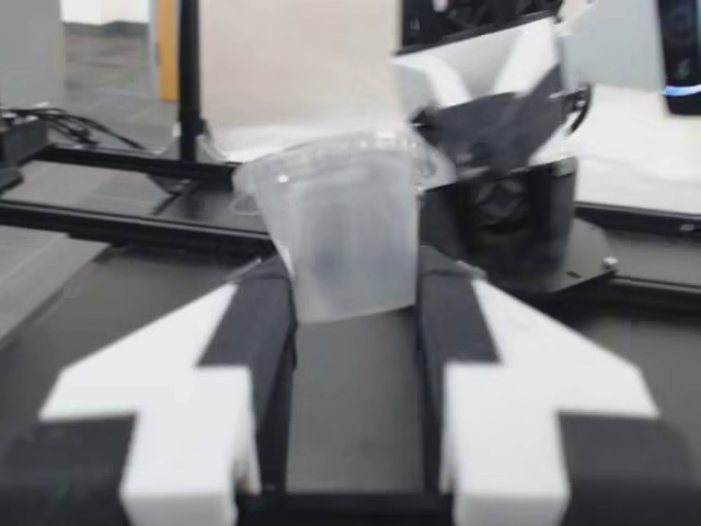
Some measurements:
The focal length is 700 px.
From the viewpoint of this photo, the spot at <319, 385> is 17.4 in away.
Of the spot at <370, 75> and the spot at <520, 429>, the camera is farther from the spot at <370, 75>.
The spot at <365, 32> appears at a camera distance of 31.8 in.
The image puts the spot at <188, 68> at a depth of 28.6 in.
